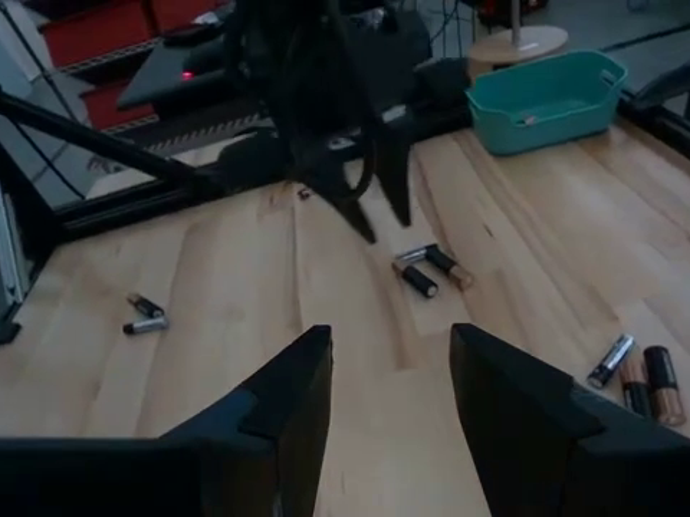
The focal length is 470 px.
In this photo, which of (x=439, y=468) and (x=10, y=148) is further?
(x=10, y=148)

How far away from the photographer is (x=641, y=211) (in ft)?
1.318

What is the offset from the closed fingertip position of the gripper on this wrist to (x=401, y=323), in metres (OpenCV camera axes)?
(0.035, 0.033, 0.264)

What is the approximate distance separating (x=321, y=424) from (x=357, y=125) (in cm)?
25.7

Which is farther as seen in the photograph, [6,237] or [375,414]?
[6,237]

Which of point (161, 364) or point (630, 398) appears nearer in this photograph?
point (630, 398)

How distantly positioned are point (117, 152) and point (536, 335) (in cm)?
49.8

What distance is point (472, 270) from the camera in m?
0.399

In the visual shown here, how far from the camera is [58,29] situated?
87.43 inches

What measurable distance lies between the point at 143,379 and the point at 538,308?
328mm

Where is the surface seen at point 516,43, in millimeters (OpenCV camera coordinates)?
(245, -307, 667)

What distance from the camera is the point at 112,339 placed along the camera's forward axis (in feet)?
1.462

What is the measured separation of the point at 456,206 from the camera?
47.3 centimetres

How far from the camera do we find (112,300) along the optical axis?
0.495 metres

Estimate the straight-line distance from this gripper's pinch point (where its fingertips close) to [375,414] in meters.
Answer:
0.226

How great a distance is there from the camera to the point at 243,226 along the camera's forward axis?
540 millimetres

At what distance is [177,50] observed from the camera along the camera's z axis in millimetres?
1037

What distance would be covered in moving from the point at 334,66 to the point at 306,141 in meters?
0.049

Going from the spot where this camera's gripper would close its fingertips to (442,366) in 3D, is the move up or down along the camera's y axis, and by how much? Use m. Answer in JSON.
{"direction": "down", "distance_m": 0.058}

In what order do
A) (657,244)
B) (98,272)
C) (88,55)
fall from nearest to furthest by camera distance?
(657,244), (98,272), (88,55)

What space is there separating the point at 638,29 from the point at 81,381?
3312 mm

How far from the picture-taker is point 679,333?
30.8cm

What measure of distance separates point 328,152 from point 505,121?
10.14 inches

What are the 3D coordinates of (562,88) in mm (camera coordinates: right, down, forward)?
(260, -203, 557)

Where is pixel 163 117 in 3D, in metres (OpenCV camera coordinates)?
(-0.337, -0.262, 0.863)

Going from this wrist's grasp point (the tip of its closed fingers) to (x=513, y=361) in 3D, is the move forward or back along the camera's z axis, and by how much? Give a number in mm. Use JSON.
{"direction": "back", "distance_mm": 25}

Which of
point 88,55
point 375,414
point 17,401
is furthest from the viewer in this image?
point 88,55
